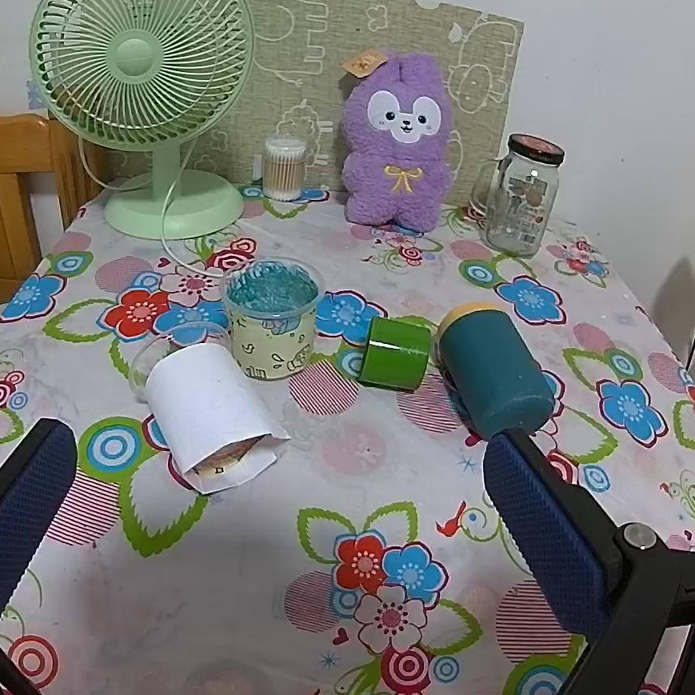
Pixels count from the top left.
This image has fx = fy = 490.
Query: The cream cartoon-printed cup near x=272, y=317, length end to end? Measure in metres. No need to be exact. Leave out the unit.
Result: 0.10
Query: distance between the table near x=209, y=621 and the teal cup near x=497, y=374? Measure in metres. No need to be exact. Leave out the unit.
Result: 0.25
Query: Quick check: width of the cream cartoon-printed cup near x=272, y=317? Measure in metres. No need to be exact. Leave out the unit.
Result: 0.06
Query: Estimate the real-world distance between the white paper-wrapped roll near x=211, y=413 and the patterned green mat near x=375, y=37. Measure in metres. No need to be exact. Leave out the unit.
Result: 0.53
